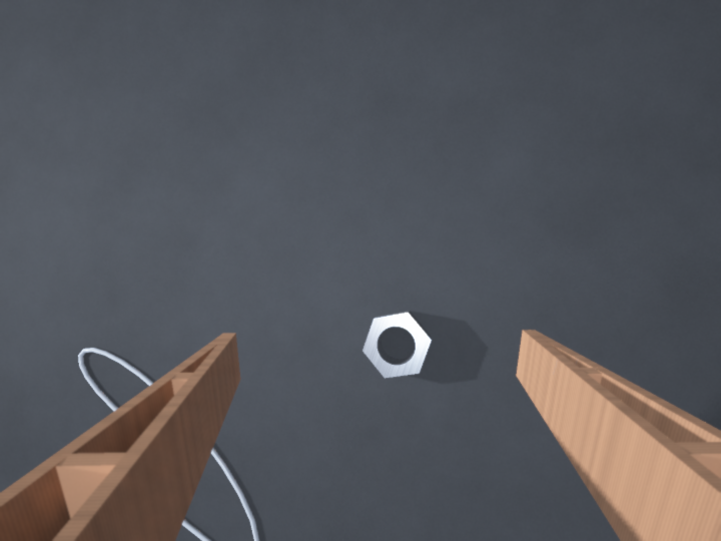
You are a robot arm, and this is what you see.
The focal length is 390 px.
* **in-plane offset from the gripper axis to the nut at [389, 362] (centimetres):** right by 1, down by 4
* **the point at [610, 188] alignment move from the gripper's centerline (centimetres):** right by 13, up by 5
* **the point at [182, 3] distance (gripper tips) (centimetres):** 27
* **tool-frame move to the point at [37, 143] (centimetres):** left by 23, up by 7, forward by 18
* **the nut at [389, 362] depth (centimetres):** 21
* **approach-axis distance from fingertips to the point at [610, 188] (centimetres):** 9
